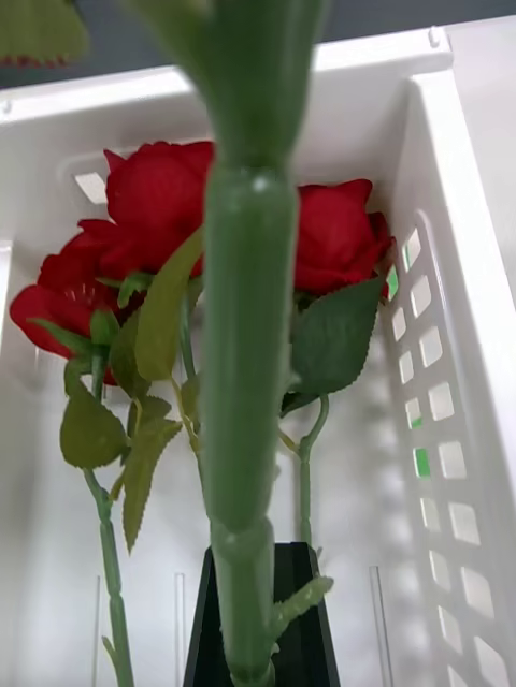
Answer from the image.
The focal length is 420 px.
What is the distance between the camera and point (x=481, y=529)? ~0.164 m
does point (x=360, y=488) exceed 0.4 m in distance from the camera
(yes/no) no
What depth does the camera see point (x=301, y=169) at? ~0.235 m
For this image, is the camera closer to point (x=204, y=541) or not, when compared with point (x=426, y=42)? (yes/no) no
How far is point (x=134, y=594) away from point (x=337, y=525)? ~0.123 m
